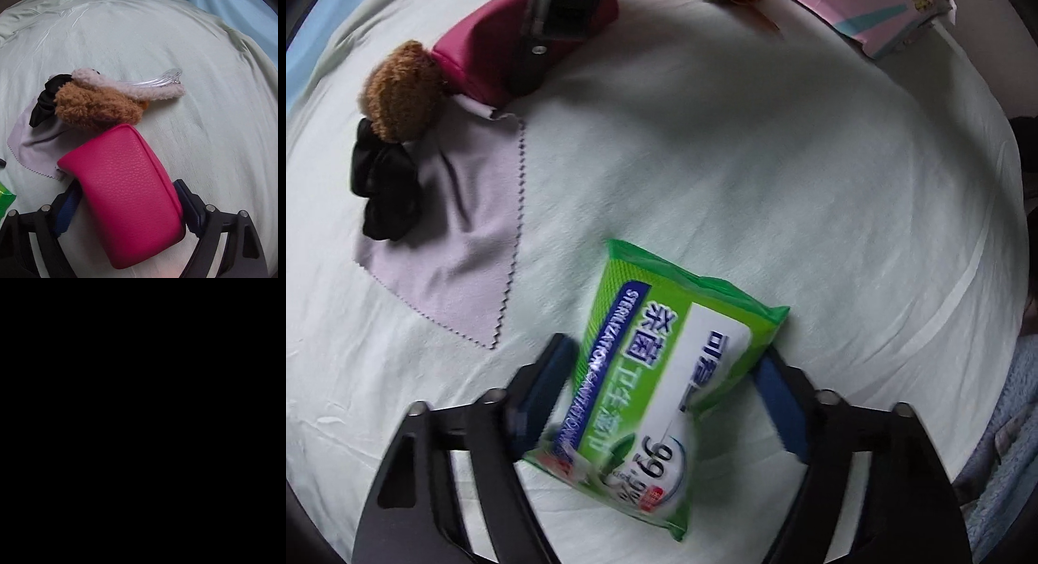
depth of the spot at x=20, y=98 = 121 mm
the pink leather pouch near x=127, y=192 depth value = 71 mm
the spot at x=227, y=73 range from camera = 143 mm
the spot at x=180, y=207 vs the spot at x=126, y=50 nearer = the spot at x=180, y=207
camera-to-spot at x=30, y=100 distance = 120 mm
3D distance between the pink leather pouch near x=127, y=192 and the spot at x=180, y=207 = 38 mm
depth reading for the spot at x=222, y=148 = 114 mm
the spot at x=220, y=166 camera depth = 109 mm
